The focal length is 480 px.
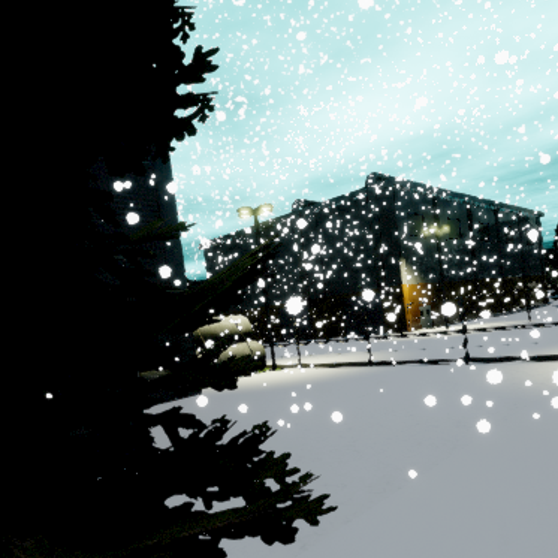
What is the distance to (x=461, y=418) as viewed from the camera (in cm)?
1218

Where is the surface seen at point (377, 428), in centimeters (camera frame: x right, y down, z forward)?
(253, 386, 1200)

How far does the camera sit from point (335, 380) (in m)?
21.7

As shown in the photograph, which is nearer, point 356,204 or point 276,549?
point 276,549

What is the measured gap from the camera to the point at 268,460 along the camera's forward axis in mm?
3807

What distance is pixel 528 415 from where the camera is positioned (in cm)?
1117

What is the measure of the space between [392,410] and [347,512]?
7.37m

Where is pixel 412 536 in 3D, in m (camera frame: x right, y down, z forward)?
(1.68, 3.23, 5.72)

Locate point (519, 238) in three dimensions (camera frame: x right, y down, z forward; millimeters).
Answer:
(38325, -5759, 81219)

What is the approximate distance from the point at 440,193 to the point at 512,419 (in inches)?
2018

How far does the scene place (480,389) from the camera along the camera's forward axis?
1568 cm

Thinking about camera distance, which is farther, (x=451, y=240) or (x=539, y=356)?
(x=451, y=240)

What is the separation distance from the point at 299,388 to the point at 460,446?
11.3m

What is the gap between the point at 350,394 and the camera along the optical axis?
694 inches

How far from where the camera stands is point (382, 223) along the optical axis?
173 feet

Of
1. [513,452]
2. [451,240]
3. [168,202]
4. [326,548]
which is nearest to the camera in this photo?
[326,548]

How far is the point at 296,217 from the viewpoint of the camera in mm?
58134

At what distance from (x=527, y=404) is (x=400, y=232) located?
39.9 meters

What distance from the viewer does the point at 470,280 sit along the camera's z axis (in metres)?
65.0

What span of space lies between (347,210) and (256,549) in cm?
5145

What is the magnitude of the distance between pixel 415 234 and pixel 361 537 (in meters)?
52.1

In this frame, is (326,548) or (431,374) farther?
(431,374)

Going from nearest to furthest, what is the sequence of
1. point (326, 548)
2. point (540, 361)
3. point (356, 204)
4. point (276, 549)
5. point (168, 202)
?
1. point (326, 548)
2. point (276, 549)
3. point (540, 361)
4. point (168, 202)
5. point (356, 204)
